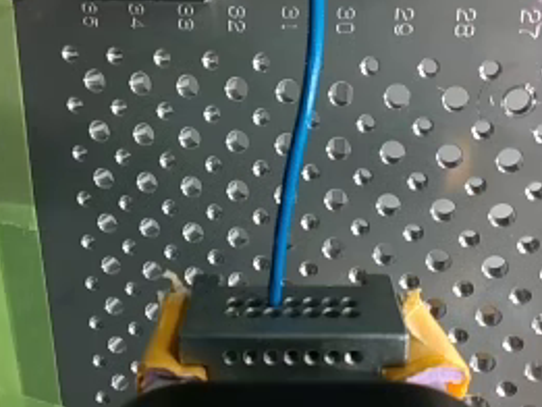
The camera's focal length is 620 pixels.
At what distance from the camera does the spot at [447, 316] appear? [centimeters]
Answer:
23.9cm
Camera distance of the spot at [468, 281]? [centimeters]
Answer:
23.3cm
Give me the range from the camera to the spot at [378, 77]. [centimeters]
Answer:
22.2cm
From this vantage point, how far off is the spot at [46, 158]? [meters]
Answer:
0.271m
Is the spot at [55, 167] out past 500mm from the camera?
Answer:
no
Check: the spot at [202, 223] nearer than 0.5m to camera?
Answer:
yes
